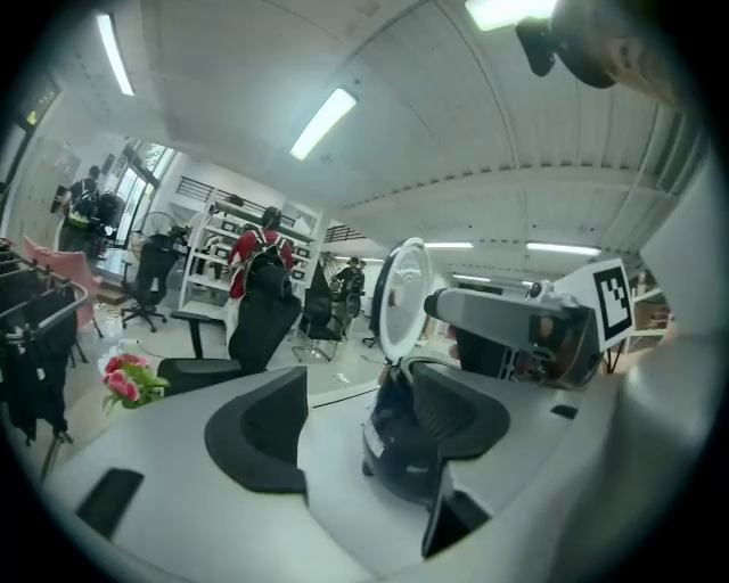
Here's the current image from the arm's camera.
Distance from point (332, 369) to point (349, 161), in meters? -> 3.02
what depth is point (222, 363) at
[meters] -> 0.51
Report the depth value at point (368, 221). [meters] -> 4.09
What's the depth to point (349, 161), in meters? -> 2.18
Need to know if point (375, 361) is further from the camera than point (468, 315). (yes/no) -> yes
What is the direct line distance between point (375, 361) and point (468, 315), in meters? -> 3.22
Give me the range from the camera to point (281, 136). [meters] -> 1.73
distance camera point (332, 369)
[meters] -> 2.26
